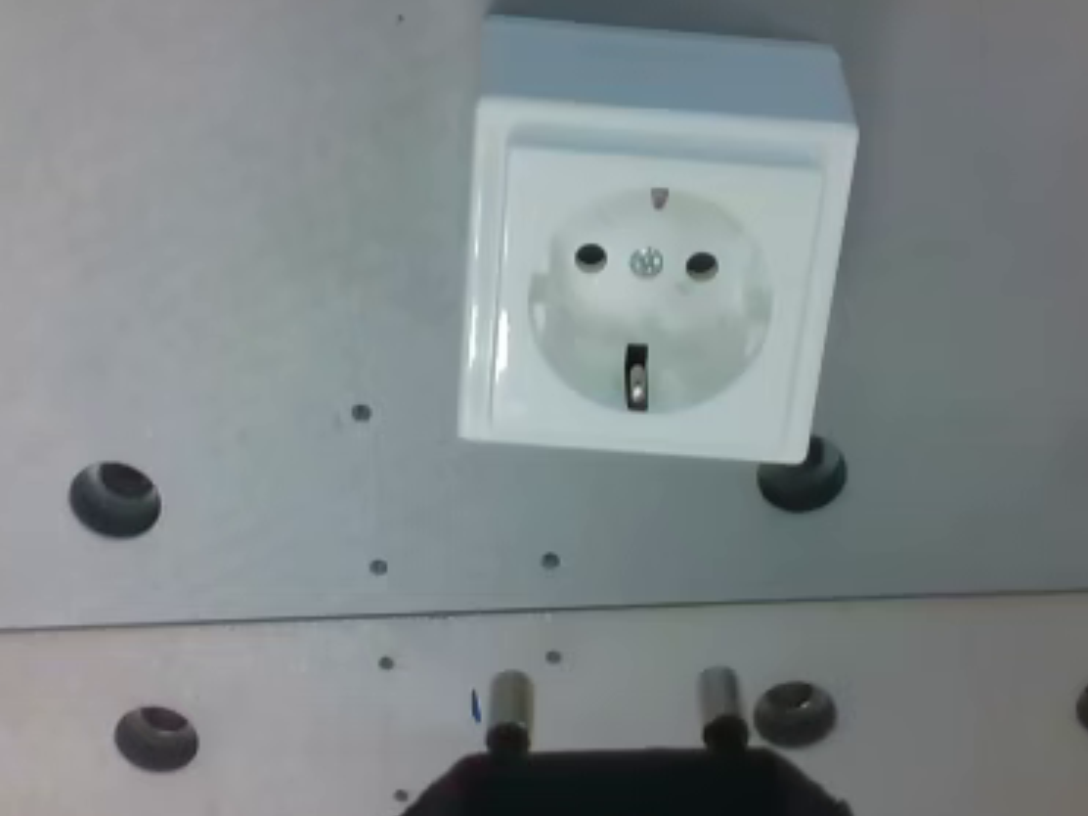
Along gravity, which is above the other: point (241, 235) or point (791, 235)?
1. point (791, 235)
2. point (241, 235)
1
